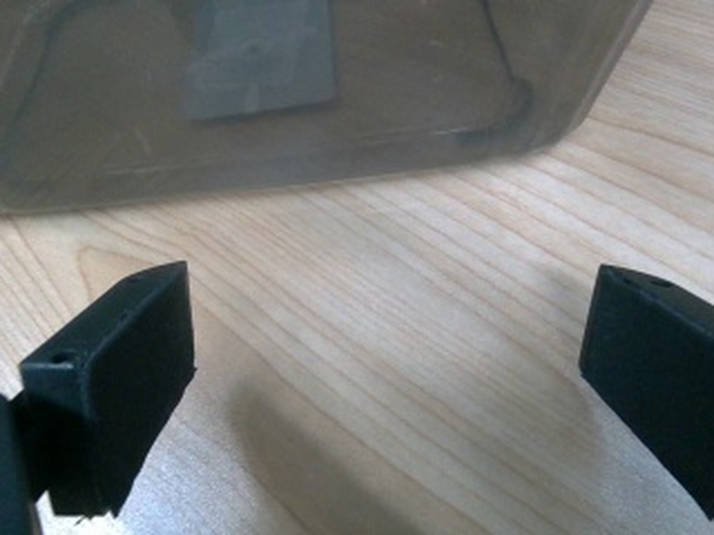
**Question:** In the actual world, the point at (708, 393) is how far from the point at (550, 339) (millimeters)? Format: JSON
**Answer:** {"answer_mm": 45}

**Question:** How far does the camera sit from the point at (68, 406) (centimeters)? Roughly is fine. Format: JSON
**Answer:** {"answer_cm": 6}

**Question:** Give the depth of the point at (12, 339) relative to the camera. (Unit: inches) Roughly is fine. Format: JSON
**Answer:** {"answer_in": 5}

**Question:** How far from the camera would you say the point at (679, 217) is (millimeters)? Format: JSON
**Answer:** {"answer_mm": 125}

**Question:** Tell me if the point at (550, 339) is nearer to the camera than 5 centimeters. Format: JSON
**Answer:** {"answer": false}

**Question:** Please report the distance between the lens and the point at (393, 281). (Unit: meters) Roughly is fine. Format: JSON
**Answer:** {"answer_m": 0.12}

